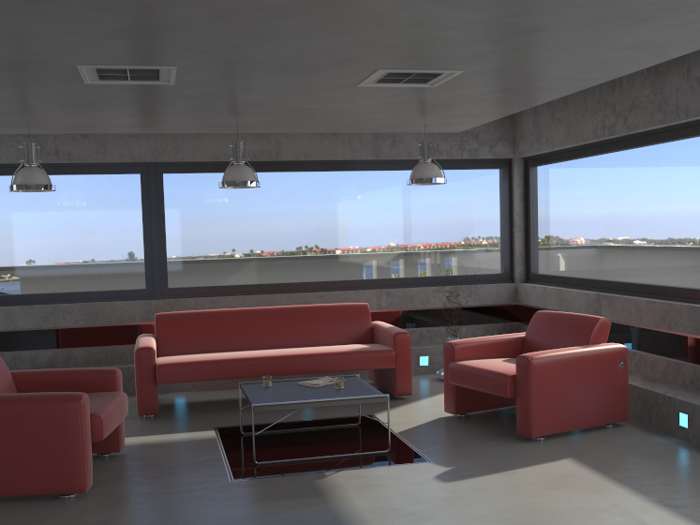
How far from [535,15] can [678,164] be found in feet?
12.3

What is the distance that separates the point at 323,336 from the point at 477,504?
3.87m

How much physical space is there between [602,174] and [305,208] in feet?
10.7

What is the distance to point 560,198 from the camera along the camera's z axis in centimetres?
925

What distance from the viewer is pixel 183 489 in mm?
5358

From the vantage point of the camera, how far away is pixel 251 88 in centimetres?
573

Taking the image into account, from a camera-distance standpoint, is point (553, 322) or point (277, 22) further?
point (553, 322)

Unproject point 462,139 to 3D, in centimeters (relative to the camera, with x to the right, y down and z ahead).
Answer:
(132, -144, 979)

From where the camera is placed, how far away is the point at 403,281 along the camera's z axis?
9.78 m

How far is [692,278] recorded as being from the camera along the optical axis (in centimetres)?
702

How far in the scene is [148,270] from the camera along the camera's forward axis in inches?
359

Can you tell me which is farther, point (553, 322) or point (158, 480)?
point (553, 322)

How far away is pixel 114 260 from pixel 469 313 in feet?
13.5

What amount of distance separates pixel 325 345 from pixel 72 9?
5373 millimetres

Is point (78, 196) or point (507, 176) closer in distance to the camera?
point (78, 196)

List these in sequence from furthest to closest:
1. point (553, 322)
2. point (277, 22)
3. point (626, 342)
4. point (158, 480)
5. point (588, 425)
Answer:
1. point (626, 342)
2. point (553, 322)
3. point (588, 425)
4. point (158, 480)
5. point (277, 22)

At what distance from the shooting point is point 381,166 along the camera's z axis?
31.8 ft

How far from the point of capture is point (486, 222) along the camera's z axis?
33.0 feet

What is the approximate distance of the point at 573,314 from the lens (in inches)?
279

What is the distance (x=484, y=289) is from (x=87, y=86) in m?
5.73

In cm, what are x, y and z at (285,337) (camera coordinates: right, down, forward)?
(-66, 77, 849)

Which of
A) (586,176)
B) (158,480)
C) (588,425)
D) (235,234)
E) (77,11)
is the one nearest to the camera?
(77,11)

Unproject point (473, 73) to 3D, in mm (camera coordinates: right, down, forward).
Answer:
(801, -1221, 5436)
